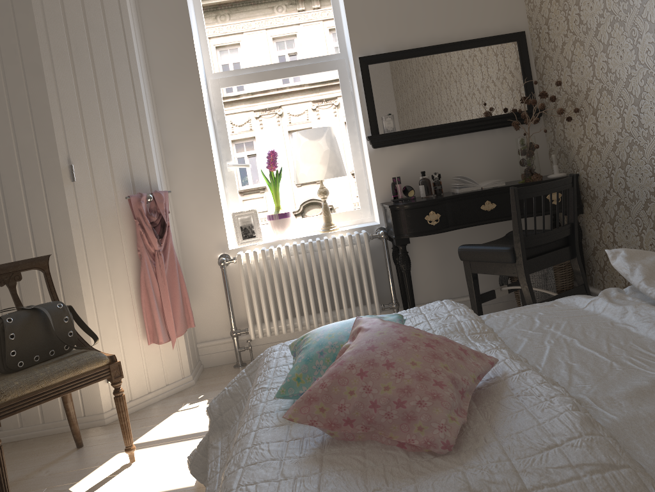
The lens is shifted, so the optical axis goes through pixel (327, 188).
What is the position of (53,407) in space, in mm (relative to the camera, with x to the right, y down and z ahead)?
(-1368, 1090, 2817)

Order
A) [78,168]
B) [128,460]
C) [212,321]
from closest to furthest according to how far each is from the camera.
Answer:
1. [128,460]
2. [78,168]
3. [212,321]

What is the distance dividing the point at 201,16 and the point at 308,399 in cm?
310

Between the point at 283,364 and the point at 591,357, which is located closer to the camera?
the point at 591,357

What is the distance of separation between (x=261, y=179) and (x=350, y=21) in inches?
45.7

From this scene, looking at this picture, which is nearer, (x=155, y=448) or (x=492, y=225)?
(x=155, y=448)

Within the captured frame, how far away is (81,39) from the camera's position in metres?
2.95

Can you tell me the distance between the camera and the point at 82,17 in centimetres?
297

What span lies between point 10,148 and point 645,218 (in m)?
3.08

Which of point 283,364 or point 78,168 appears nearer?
point 283,364

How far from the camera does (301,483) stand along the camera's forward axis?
100 cm

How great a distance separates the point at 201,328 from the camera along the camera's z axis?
11.4ft

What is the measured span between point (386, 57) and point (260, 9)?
3.05 feet

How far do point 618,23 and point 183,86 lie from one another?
2.39 metres

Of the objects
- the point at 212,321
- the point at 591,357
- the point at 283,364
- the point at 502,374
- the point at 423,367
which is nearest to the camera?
the point at 423,367

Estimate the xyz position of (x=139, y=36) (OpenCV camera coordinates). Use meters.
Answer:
(-1.11, -0.90, 3.33)

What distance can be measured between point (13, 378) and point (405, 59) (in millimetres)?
2642

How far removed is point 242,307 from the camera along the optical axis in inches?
138

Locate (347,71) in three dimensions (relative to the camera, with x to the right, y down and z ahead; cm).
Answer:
(13, -78, 377)

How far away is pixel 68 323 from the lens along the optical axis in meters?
2.38

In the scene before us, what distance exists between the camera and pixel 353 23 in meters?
3.50

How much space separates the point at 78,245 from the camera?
9.28ft

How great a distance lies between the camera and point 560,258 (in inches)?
106
